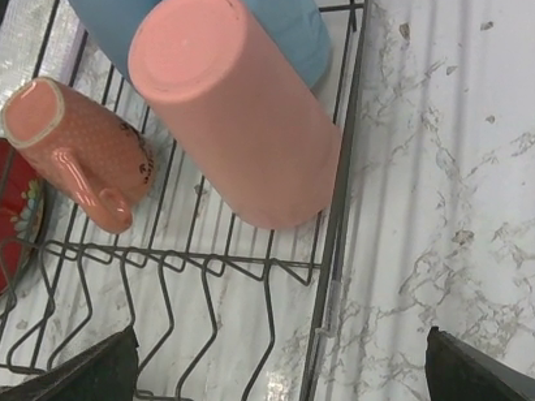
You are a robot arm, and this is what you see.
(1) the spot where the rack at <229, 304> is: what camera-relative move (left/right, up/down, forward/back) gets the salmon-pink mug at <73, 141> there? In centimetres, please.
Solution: right by 8.8, then down by 10.0, then forward by 5.0
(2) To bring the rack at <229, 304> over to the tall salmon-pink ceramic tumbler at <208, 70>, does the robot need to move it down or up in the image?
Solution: up
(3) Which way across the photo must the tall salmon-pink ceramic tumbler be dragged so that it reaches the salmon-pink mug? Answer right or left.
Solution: left
